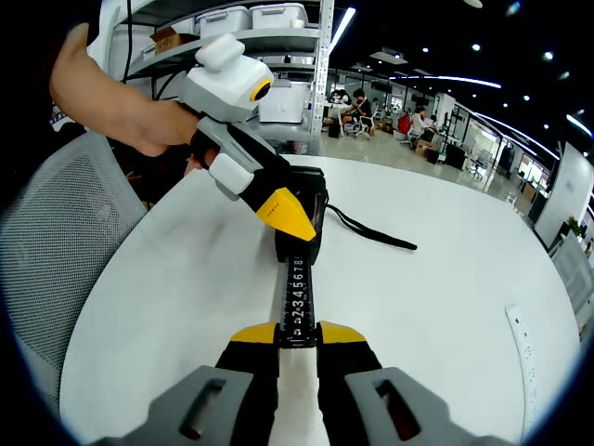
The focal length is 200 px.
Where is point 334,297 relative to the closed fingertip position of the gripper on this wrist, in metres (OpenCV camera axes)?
(0.028, 0.003, 0.052)

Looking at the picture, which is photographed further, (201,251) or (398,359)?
(201,251)

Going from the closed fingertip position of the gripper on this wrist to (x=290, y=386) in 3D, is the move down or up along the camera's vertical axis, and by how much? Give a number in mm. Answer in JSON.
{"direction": "down", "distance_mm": 54}

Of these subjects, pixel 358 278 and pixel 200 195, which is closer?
pixel 358 278

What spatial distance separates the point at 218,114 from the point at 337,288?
0.198 m

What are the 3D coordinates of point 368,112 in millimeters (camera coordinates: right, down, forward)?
(1442, -2502, 3488)

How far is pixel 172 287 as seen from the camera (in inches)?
6.53

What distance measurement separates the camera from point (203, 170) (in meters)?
0.389

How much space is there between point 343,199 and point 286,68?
7.036 feet

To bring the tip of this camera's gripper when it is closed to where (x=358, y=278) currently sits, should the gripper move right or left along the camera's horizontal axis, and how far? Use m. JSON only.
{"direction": "right", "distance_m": 0.057}

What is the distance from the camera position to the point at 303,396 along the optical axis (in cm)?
10.6

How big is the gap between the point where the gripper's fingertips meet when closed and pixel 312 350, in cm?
3.7

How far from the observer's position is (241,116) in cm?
17.2

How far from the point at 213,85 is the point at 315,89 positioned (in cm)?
80.2

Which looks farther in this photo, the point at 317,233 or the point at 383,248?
the point at 383,248

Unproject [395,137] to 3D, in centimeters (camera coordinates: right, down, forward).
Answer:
(246.7, -238.1, 425.9)

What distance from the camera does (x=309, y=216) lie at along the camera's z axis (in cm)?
18.0

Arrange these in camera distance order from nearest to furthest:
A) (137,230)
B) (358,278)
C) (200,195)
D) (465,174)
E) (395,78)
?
(358,278) < (137,230) < (200,195) < (465,174) < (395,78)

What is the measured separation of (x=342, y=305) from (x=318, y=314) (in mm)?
25

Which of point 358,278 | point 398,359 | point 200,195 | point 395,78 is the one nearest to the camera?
point 398,359

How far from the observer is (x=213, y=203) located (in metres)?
0.288

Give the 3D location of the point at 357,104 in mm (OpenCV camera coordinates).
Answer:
(1196, -2619, 3377)

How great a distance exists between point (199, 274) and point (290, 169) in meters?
0.143

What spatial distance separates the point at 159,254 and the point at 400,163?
3.566 meters

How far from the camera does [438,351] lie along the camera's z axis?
0.126m

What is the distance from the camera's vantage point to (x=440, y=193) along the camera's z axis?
0.394m

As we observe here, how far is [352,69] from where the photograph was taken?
13.960ft
